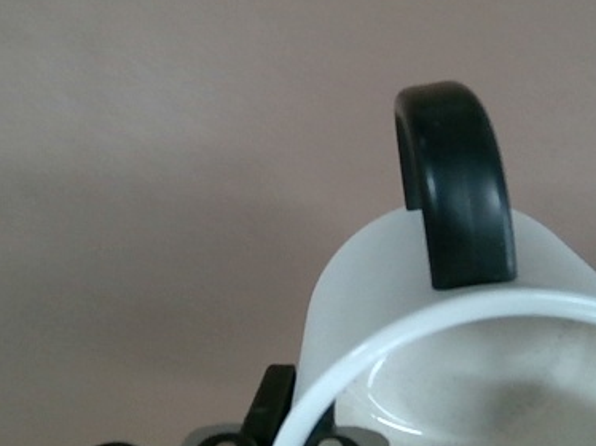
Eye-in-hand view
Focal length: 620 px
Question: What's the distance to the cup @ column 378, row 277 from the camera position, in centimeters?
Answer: 14.0 cm

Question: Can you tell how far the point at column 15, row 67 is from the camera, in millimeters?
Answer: 414 mm

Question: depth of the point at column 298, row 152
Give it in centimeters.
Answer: 38.8 cm

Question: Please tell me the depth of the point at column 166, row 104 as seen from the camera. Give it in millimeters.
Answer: 399 mm

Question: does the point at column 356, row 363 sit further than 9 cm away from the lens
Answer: Yes

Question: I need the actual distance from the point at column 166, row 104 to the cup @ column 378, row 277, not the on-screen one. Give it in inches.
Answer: 11.5 in

